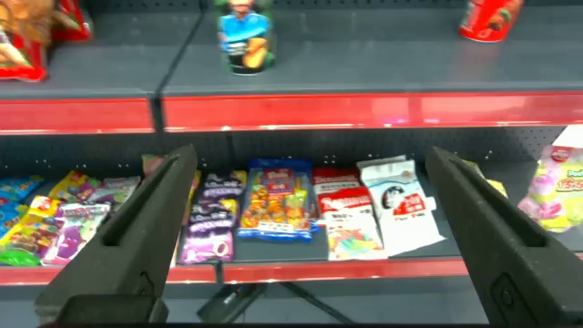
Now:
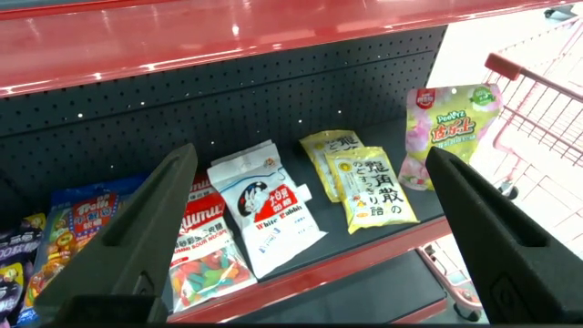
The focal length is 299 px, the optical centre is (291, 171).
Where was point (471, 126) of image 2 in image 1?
out of view
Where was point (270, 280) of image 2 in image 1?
[396, 259]
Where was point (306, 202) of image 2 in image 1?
[432, 211]
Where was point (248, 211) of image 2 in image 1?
[388, 206]
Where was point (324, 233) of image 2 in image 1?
[443, 238]
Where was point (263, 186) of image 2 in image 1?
[401, 190]
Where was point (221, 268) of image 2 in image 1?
[364, 240]
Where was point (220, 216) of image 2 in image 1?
[369, 204]
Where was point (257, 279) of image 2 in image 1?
[388, 256]
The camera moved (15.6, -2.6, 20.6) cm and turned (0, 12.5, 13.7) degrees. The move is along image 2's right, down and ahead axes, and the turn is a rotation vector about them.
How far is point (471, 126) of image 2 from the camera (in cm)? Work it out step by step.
Same point in image 1: out of view, so can't triangulate
Estimated depth ≈ 53.0 cm
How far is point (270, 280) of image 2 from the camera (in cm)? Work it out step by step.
Same point in image 1: (396, 259)
Lens distortion: small
With the camera's turn undone = (396, 259) rotated by (0, -12.5, -13.7) degrees = (344, 236)
Disparity in x = 344 - 270 = 74 px
Pixels from centre = 344 - 291 = 53 px
Depth = (focal length · move right - pixels from centre · move ahead) / disparity = (299 · 15.6 - 53 · 20.6) / 74 = (4664.4 - 1091.8) / 74 = 3572.6 / 74 = 48.3 cm
